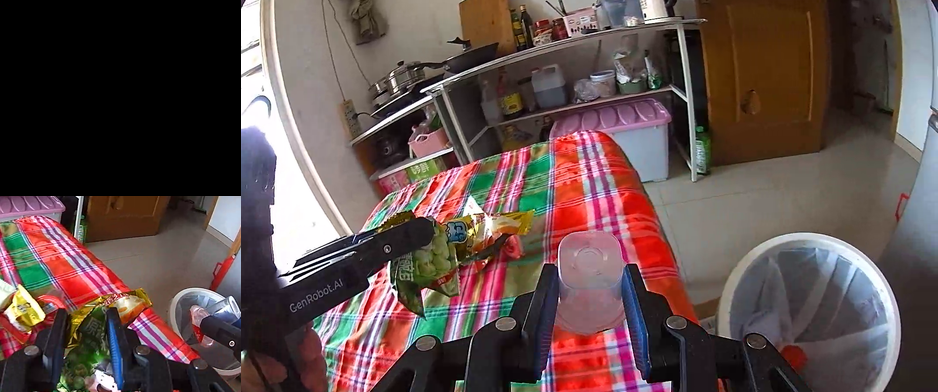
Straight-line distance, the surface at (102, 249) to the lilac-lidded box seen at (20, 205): 66.0 centimetres.
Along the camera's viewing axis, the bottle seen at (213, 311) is 17.5 centimetres out.
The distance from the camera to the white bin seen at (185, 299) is 45.7 centimetres.
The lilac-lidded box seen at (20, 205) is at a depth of 89.5 centimetres.
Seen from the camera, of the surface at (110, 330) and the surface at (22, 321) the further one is the surface at (22, 321).
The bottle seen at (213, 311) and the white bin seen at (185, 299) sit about 29.0 centimetres from each other.
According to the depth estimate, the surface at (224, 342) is 14.6 centimetres from the camera.
